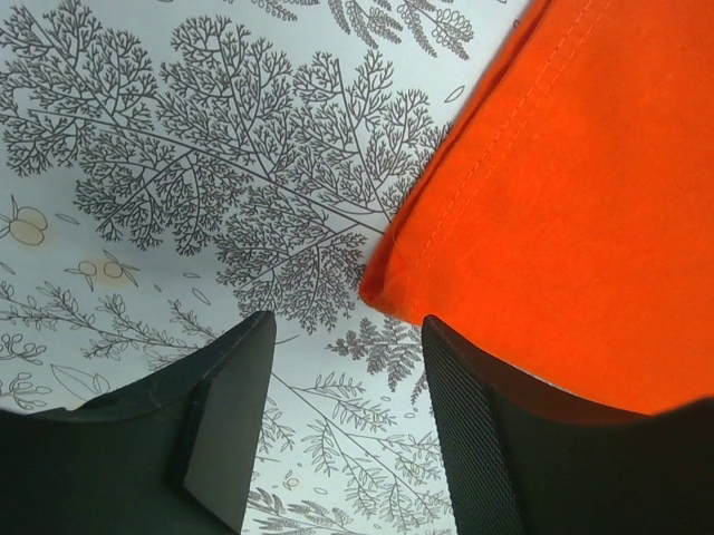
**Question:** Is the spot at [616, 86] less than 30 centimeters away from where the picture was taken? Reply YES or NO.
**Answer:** YES

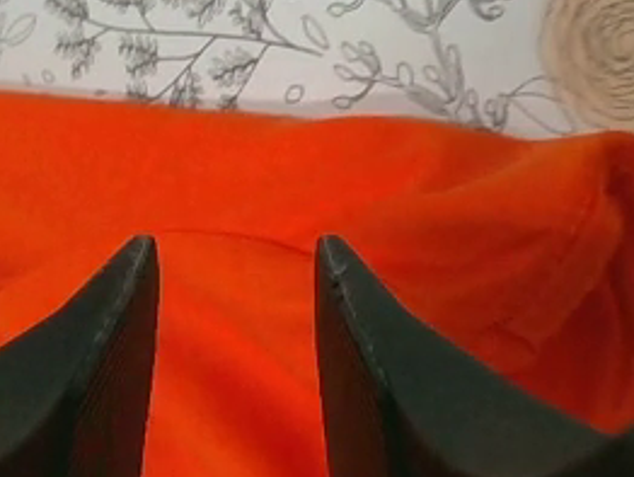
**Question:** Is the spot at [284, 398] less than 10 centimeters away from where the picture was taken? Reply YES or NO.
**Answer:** NO

